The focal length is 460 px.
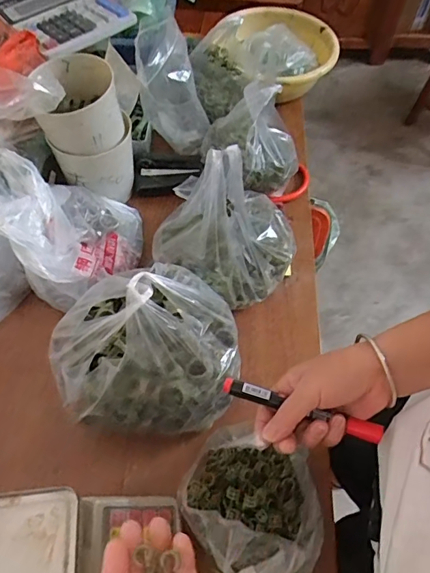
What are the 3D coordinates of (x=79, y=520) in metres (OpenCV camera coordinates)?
(-0.115, 0.200, 0.390)

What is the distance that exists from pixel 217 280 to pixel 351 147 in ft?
4.844

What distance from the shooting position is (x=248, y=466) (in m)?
0.483

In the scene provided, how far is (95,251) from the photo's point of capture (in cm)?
61.7

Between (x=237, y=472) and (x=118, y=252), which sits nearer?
(x=237, y=472)

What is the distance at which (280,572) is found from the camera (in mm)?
409

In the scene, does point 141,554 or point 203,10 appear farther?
point 203,10

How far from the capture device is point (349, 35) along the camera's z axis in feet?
6.433

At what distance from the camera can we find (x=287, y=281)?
652mm

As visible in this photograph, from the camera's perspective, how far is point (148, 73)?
23.78 inches

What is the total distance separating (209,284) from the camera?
0.564 m

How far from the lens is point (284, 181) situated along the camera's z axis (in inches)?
27.40

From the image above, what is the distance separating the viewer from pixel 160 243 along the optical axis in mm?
623

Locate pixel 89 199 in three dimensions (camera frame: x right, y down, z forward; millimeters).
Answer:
(-175, -122, 640)

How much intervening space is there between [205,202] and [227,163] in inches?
2.16

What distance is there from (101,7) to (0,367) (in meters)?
0.552

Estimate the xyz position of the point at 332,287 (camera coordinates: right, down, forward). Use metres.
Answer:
(0.382, 0.003, 1.484)

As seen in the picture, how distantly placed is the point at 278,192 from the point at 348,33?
1.635m

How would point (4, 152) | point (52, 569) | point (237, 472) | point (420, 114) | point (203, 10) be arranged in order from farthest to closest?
point (420, 114) > point (203, 10) > point (4, 152) > point (237, 472) > point (52, 569)

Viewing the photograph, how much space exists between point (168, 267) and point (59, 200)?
187 millimetres

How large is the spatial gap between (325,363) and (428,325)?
9.1 centimetres

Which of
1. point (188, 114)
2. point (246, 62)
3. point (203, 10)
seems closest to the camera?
point (188, 114)

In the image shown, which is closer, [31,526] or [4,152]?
[31,526]
